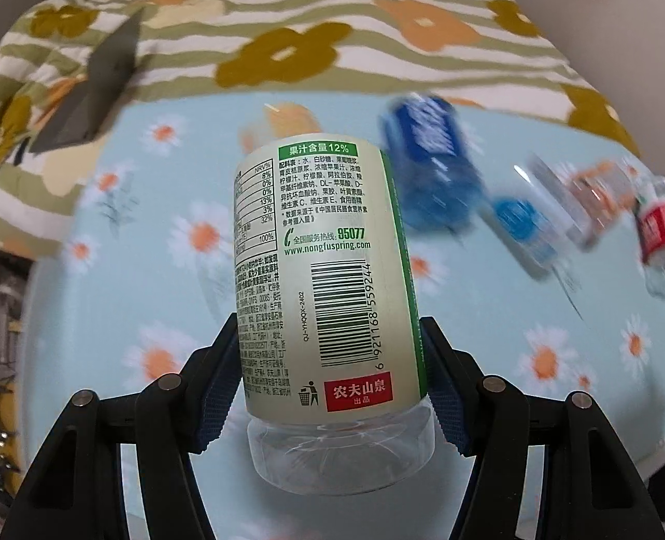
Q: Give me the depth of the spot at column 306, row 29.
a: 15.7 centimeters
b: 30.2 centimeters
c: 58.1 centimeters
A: c: 58.1 centimeters
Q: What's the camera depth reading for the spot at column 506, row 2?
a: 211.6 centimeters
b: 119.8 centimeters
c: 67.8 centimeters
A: c: 67.8 centimeters
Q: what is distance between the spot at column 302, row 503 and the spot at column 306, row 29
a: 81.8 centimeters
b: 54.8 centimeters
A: a: 81.8 centimeters
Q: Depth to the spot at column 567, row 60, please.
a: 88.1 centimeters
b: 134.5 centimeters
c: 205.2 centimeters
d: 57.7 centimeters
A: d: 57.7 centimeters
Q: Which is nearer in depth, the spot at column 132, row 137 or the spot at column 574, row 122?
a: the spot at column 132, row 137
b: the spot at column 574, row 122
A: a: the spot at column 132, row 137
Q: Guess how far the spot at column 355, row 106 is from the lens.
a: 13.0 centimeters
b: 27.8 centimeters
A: b: 27.8 centimeters
